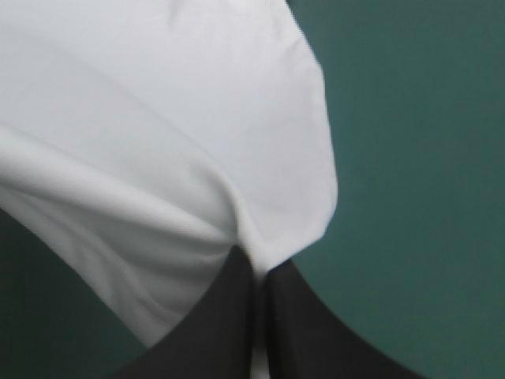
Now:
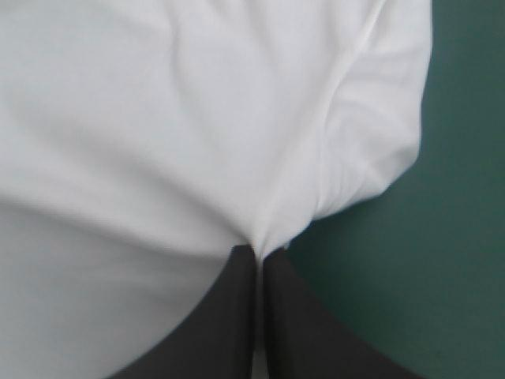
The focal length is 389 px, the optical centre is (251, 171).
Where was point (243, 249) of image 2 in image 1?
on the gripper
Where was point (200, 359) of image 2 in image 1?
on the gripper
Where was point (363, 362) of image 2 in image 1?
on the gripper
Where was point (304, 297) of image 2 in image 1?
on the gripper
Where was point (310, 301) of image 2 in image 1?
on the gripper
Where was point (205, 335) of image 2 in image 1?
on the gripper
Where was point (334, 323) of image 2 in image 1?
on the gripper
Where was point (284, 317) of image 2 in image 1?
on the gripper
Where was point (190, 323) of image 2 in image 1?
on the gripper
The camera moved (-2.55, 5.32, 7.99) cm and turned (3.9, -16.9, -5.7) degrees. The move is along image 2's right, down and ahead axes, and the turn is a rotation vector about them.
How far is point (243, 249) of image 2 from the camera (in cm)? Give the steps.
Match in image 1: it moves with the camera, so can't triangulate
Estimated depth ~ 11.4 cm
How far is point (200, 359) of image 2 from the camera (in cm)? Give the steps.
Match in image 1: it moves with the camera, so can't triangulate
Estimated depth ~ 6.4 cm
